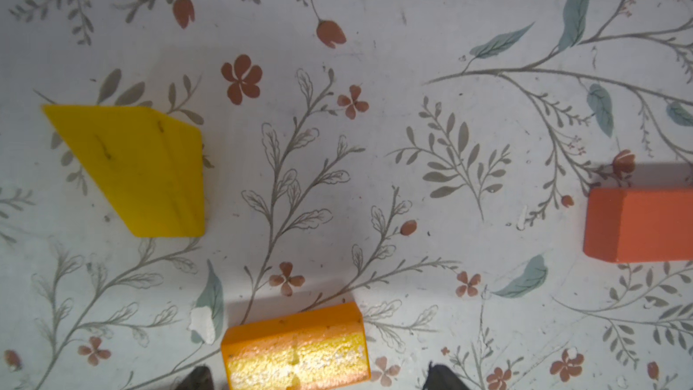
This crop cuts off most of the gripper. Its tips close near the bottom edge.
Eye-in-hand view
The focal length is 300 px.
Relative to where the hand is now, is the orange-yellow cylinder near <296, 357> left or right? Left.
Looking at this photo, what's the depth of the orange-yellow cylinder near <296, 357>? 12.2 cm.
